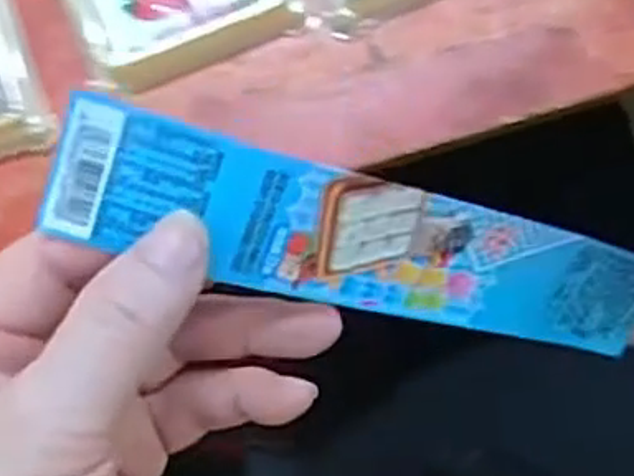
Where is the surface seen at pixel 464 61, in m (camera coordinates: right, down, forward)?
(0.053, -0.063, 0.352)

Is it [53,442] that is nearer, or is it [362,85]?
[53,442]

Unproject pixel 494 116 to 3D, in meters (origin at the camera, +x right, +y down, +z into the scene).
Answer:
(0.064, -0.043, 0.350)

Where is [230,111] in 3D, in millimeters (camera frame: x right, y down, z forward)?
(-30, -44, 347)

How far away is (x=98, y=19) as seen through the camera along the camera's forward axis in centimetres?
34.8

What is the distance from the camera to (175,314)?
0.740 feet

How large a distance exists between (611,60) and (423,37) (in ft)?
0.223

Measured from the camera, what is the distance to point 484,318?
271mm

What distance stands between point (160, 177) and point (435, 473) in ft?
0.757

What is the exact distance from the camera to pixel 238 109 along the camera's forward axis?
0.347 metres

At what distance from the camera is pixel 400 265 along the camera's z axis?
0.836 feet

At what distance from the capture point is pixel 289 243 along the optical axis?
24.3 centimetres

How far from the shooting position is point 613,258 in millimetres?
266

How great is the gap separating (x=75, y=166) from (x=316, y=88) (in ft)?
0.446

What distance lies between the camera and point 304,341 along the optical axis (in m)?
0.262

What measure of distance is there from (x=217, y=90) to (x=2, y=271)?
13.0cm

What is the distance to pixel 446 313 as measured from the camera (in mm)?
267

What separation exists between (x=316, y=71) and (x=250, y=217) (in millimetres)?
125
